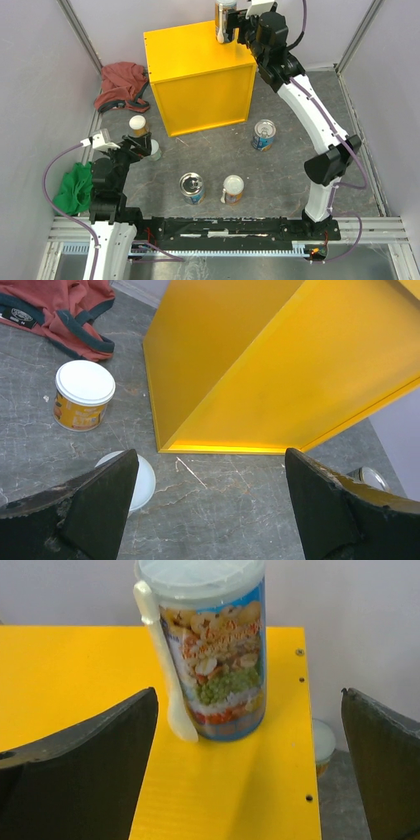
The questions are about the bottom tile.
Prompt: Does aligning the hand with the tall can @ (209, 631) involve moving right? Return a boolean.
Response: False

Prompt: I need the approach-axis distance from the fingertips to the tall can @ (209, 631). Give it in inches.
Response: ~1.3 in.

